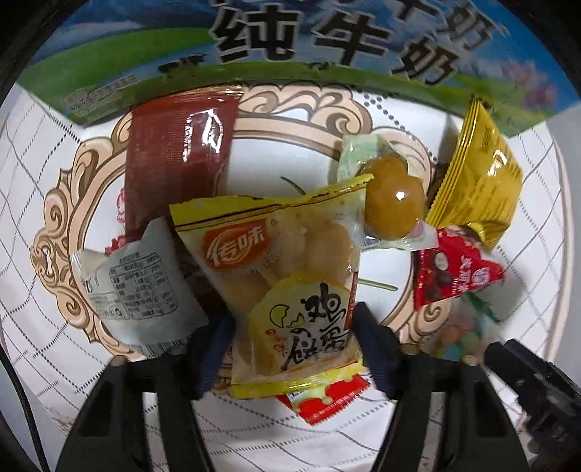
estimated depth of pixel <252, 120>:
0.094 meters.
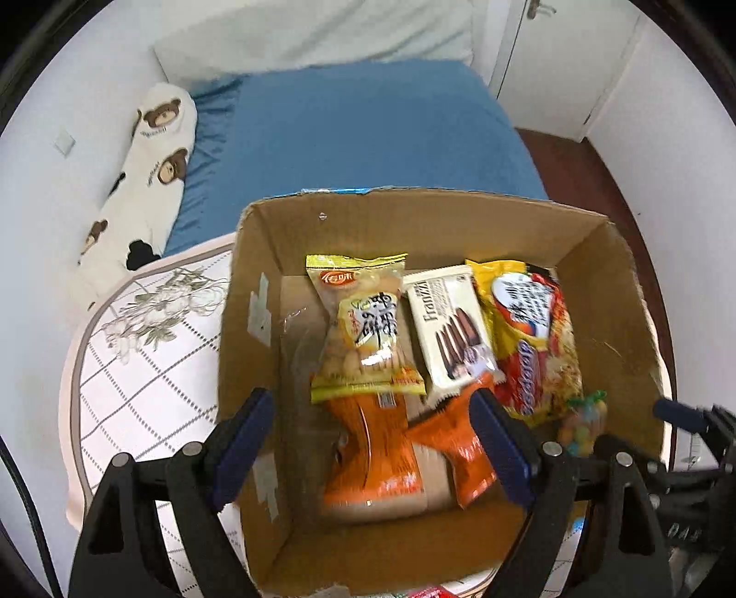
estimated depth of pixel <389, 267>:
0.238 meters.
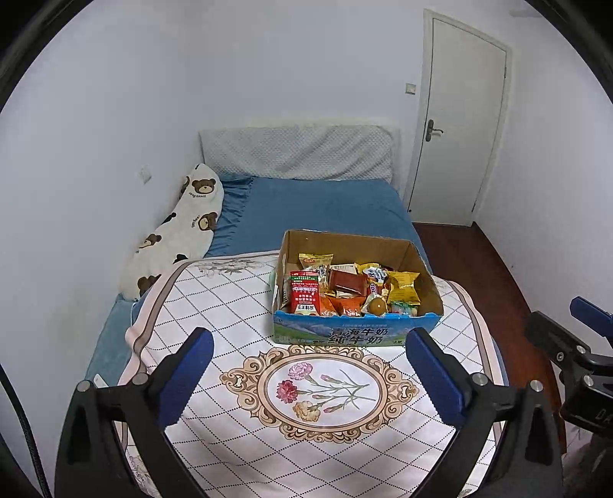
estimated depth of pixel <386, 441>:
0.336 meters.
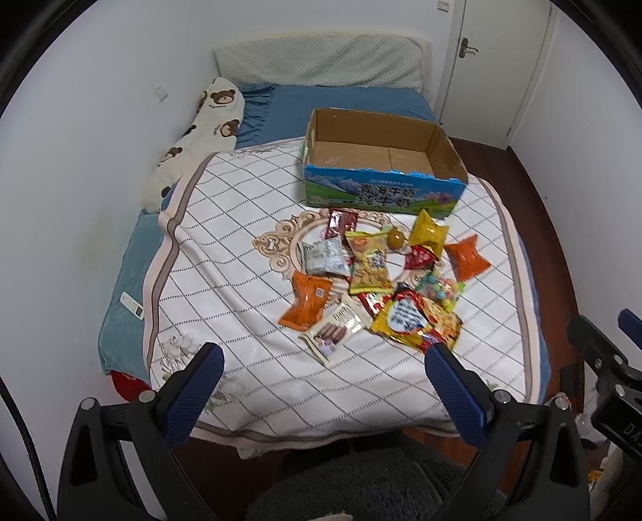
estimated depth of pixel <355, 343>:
0.383 meters.
